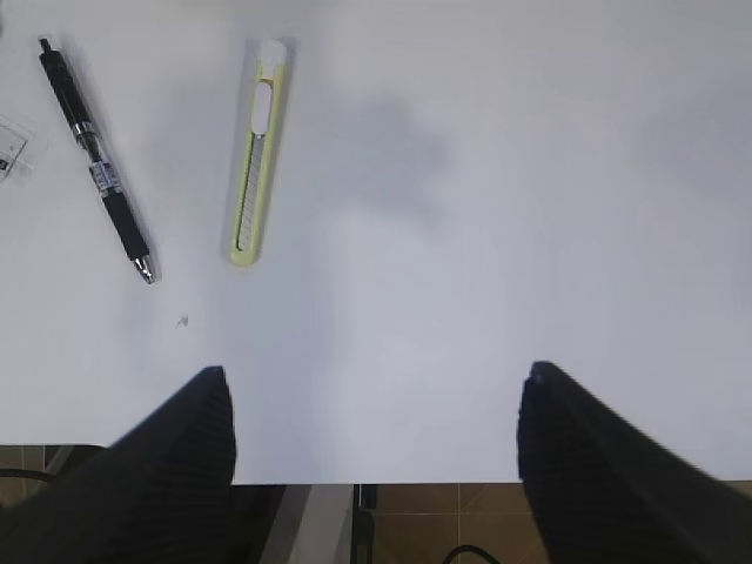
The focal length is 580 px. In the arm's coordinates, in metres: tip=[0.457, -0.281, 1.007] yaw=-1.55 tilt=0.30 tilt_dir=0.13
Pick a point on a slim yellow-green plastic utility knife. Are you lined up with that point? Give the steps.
Slim yellow-green plastic utility knife: at (256, 163)
Where the gripper would land: (377, 255)
Gap right in the picture ≈ -0.068 m
Gap up in the picture ≈ 0.052 m
Picture right, in the arm's axes = (cos(yaw), sin(yaw)) = (cos(-1.55), sin(-1.55)) = (0.021, -1.000)
Picture up, in the arm's axes = (-sin(yaw), cos(yaw)) = (1.000, 0.021)
Move = gap right × picture right + gap up × picture up = -0.068 × (0.021, -1.000) + 0.052 × (1.000, 0.021) = (0.051, 0.069) m
Goal = tip + move = (0.457, -0.281) + (0.051, 0.069) = (0.508, -0.212) m
Length of the move = √(0.051² + 0.069²) = 0.086 m
Lined up (within 0.02 m)? 0.086 ≥ 0.02, so no
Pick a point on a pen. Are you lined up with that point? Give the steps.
Pen: at (102, 173)
Where the gripper would land: (377, 255)
Gap right in the picture ≈ -0.152 m
Gap up in the picture ≈ 0.046 m
Picture right, in the arm's axes = (cos(yaw), sin(yaw)) = (cos(-1.55), sin(-1.55)) = (0.021, -1.000)
Picture up, in the arm's axes = (-sin(yaw), cos(yaw)) = (1.000, 0.021)
Move = gap right × picture right + gap up × picture up = -0.152 × (0.021, -1.000) + 0.046 × (1.000, 0.021) = (0.043, 0.153) m
Goal = tip + move = (0.457, -0.281) + (0.043, 0.153) = (0.500, -0.128) m
Length of the move = √(0.043² + 0.153²) = 0.159 m
Lined up (within 0.02 m)? 0.159 ≥ 0.02, so no
